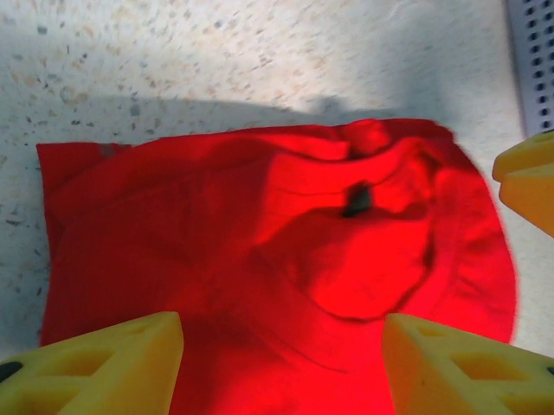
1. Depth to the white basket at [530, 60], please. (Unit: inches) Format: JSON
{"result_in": 15.3}
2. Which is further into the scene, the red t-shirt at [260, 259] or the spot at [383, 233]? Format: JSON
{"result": "spot at [383, 233]"}
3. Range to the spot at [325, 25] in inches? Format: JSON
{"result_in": 8.2}
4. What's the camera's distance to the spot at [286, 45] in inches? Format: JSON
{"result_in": 7.4}
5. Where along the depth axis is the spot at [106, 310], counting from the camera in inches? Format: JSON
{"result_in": 4.0}
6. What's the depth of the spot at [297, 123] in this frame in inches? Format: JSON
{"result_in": 7.3}
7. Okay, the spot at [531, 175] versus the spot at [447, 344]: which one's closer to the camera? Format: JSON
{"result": "spot at [447, 344]"}
